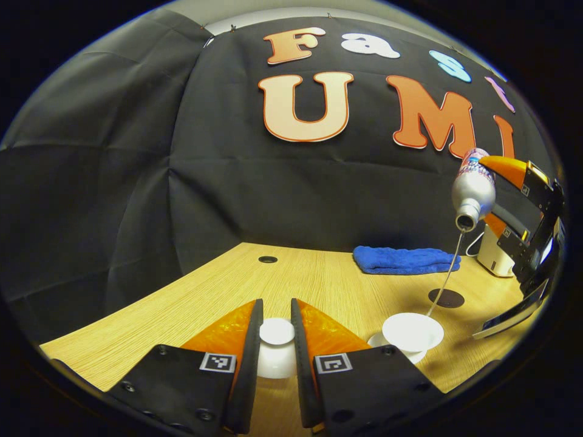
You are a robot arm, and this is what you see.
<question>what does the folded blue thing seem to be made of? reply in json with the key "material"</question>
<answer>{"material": "fabric"}</answer>
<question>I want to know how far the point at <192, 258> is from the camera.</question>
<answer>26.3 inches or so.</answer>
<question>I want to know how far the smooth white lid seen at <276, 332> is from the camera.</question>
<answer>3.9 inches from the camera.</answer>
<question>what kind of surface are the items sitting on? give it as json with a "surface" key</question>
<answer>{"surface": "light wood-look tabletop"}</answer>
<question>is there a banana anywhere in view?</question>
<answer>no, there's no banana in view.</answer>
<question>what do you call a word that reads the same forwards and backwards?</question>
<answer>a palindrome</answer>
